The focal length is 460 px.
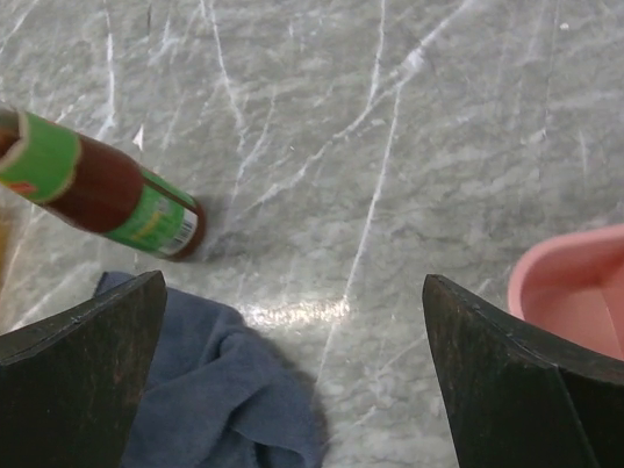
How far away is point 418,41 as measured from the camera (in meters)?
0.34

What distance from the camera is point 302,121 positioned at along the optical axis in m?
0.35

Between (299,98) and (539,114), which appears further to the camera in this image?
(299,98)

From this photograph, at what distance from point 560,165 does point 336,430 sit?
218 millimetres

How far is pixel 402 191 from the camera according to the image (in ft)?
1.02

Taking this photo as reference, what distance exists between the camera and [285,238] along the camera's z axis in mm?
326

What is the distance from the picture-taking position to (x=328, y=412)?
288mm

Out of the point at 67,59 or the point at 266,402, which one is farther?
the point at 67,59

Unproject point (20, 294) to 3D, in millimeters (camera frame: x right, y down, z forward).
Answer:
(-245, 51, 379)

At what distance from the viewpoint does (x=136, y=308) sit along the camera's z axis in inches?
4.97

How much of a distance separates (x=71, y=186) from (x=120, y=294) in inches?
5.38

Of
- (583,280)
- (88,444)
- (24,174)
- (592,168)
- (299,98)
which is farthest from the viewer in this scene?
(299,98)

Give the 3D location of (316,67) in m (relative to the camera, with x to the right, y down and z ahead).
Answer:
(0.004, -0.130, 0.356)

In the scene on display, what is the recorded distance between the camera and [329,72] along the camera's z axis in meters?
0.35

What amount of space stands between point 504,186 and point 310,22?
0.20m

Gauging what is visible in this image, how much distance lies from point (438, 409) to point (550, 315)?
0.09m

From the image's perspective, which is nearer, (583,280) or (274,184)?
(583,280)

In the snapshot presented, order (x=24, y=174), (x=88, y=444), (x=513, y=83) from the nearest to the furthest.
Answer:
(x=88, y=444) → (x=24, y=174) → (x=513, y=83)

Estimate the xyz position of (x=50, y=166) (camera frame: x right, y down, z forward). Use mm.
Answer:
(-126, -32, 217)

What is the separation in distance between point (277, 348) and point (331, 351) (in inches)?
1.48

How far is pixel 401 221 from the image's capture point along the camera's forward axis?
30.7 cm

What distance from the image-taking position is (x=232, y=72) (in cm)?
37.7

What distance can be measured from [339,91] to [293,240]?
12.0 cm
